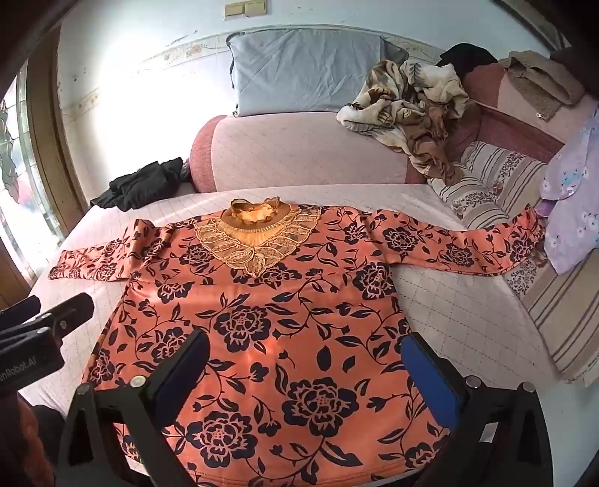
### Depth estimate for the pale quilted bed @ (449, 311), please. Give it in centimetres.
32.2

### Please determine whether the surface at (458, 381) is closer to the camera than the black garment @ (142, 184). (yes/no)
yes

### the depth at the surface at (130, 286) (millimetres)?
339

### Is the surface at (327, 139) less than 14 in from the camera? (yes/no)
no

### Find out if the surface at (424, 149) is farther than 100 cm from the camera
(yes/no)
no

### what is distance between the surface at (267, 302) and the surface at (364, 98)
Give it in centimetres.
70.7

